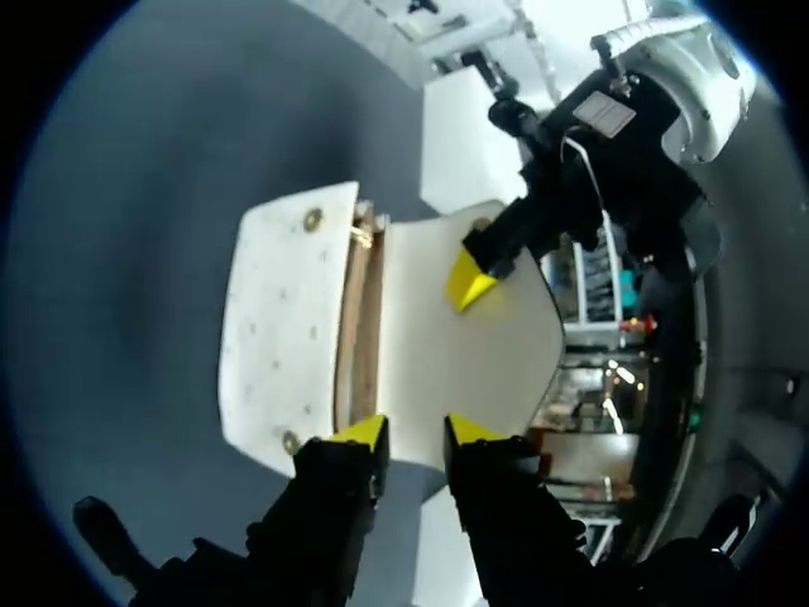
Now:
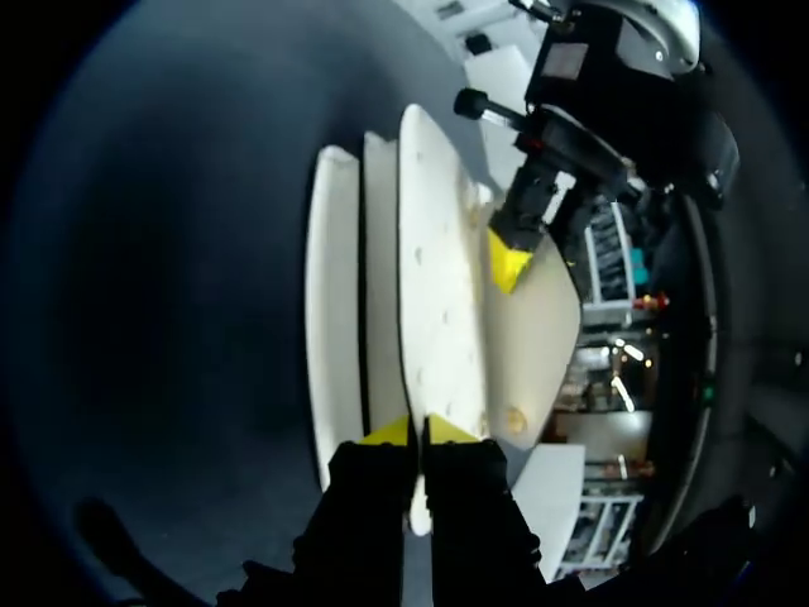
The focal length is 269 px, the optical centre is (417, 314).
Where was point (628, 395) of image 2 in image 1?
[618, 417]
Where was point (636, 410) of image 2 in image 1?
[625, 432]
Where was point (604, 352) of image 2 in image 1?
[598, 373]
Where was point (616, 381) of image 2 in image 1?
[607, 402]
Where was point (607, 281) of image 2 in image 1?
[594, 302]
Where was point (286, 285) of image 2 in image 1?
[192, 300]
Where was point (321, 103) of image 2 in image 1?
[227, 175]
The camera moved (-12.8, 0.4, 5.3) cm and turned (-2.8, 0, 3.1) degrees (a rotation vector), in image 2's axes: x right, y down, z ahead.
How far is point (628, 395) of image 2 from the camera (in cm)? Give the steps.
Same point in image 1: (618, 417)
Lens distortion: too large to triangulate
Estimated depth ≈ 285.0 cm
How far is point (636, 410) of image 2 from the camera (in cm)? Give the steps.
Same point in image 1: (625, 432)
Lens distortion: too large to triangulate
Estimated depth ≈ 273.3 cm
